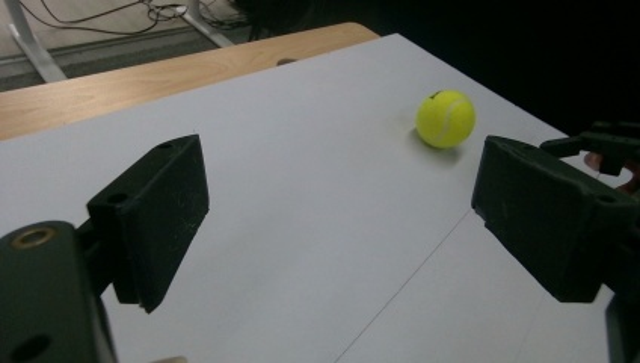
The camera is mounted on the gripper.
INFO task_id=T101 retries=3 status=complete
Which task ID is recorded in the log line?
T101
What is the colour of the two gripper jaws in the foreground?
Black
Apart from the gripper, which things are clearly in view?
Tennis ball, white sheet, wooden table edge, cables
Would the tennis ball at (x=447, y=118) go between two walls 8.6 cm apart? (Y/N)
Y
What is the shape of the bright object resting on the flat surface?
It is round, like a sphere.
